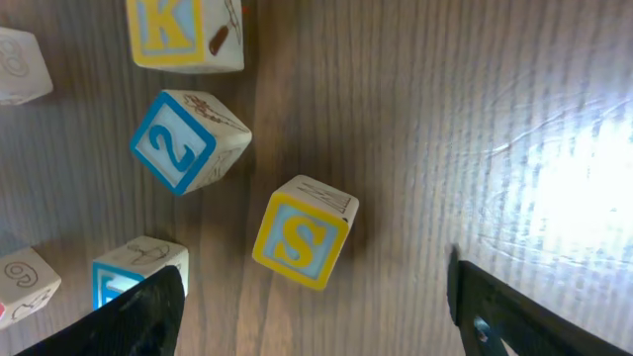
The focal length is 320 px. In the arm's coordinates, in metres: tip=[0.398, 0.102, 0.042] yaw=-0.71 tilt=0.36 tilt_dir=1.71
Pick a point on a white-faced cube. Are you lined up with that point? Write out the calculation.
White-faced cube: at (25, 78)
Spot straight below the gripper: (329, 263)
Error right in the image ≈ -0.159 m
Error up in the image ≈ 0.069 m
Image right, in the arm's axes = (cos(yaw), sin(yaw)) = (cos(-0.71), sin(-0.71)) = (0.758, -0.652)
Image up, in the arm's axes = (-sin(yaw), cos(yaw)) = (0.652, 0.758)
Move = error right × image right + error up × image up = -0.159 × (0.758, -0.652) + 0.069 × (0.652, 0.758) = (-0.076, 0.156) m
Goal = tip + move = (0.398, 0.102) + (-0.076, 0.156) = (0.322, 0.258) m
Distance to move = √((-0.076)² + 0.156²) = 0.174 m
Lined up (within 0.02 m)? 0.174 ≥ 0.02, so no
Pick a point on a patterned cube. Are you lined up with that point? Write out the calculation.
Patterned cube: at (192, 137)
Spot straight below the gripper: (329, 263)
Error right in the image ≈ -0.052 m
Error up in the image ≈ 0.044 m
Image right, in the arm's axes = (cos(yaw), sin(yaw)) = (cos(-0.71), sin(-0.71)) = (0.758, -0.652)
Image up, in the arm's axes = (-sin(yaw), cos(yaw)) = (0.652, 0.758)
Move = error right × image right + error up × image up = -0.052 × (0.758, -0.652) + 0.044 × (0.652, 0.758) = (-0.011, 0.067) m
Goal = tip + move = (0.398, 0.102) + (-0.011, 0.067) = (0.387, 0.169) m
Distance to move = √((-0.011)² + 0.067²) = 0.068 m
Lined up (within 0.02 m)? 0.068 ≥ 0.02, so no
